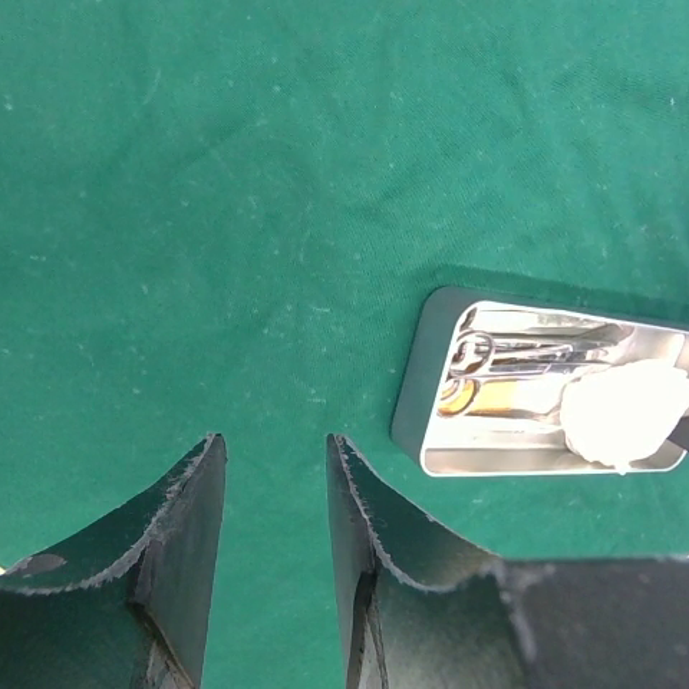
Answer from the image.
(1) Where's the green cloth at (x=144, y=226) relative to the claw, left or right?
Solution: Going by the photo, left.
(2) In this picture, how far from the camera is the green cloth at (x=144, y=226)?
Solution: 20.5 cm, roughly.
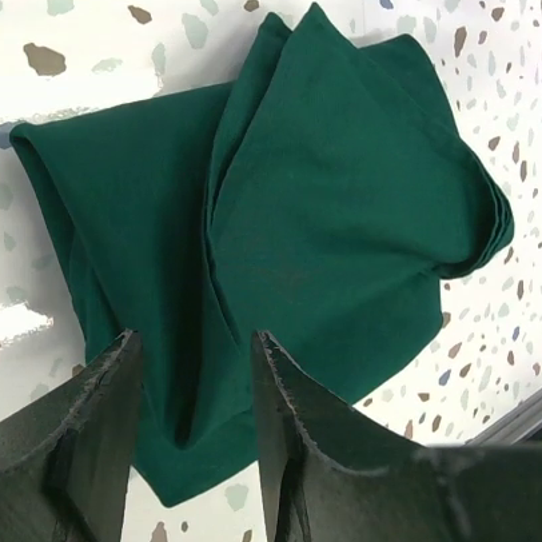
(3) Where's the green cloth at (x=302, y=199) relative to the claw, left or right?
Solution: Going by the photo, right.
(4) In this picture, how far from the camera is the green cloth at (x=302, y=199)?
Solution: 26.7 cm, roughly.
